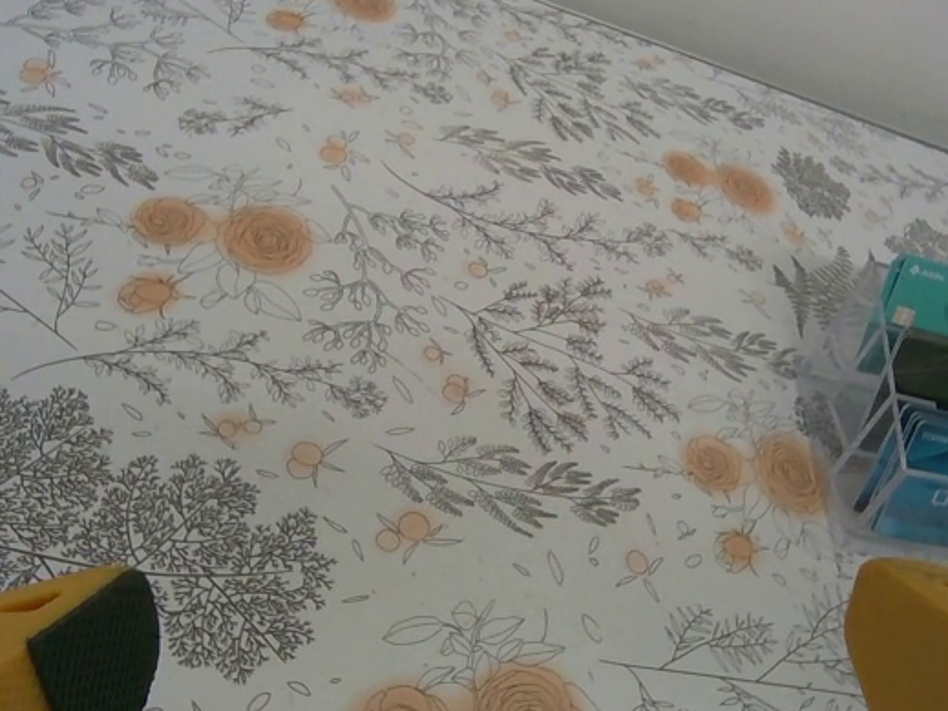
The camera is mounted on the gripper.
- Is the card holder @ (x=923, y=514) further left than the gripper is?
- No
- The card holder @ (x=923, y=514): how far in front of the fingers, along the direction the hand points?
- Something like 18.1 centimetres.
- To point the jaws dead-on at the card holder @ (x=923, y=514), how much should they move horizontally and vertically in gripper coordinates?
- It's 18.9 centimetres to the right and 13.5 centimetres down.
